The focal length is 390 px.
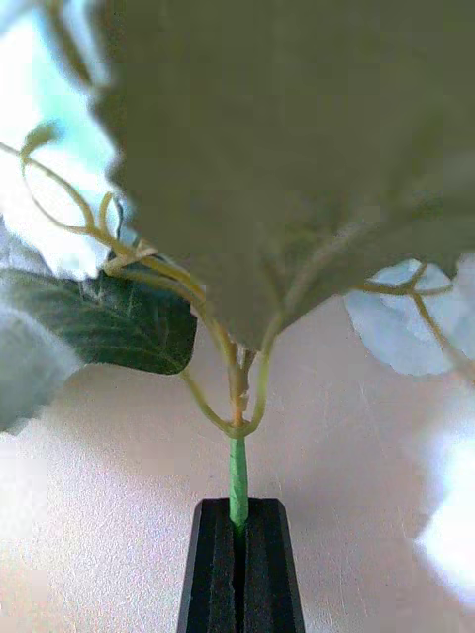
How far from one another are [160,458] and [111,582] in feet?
0.119

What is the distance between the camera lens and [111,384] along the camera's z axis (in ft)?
0.399

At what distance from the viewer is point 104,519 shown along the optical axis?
0.112m

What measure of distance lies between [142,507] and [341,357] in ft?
0.243

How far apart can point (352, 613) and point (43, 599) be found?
87mm

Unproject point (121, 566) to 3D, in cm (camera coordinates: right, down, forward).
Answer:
(-3.2, 7.1, 11.0)

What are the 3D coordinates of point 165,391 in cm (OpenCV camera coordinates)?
(-2.1, 2.3, 12.0)

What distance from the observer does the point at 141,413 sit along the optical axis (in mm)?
119

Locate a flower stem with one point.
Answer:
(238, 490)

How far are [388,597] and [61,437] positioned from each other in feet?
0.341

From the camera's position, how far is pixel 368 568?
0.107 metres

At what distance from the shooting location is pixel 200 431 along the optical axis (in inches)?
4.61

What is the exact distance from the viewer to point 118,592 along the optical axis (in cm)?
10.8

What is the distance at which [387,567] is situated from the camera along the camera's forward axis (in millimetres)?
107

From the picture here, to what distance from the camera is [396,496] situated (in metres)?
0.111
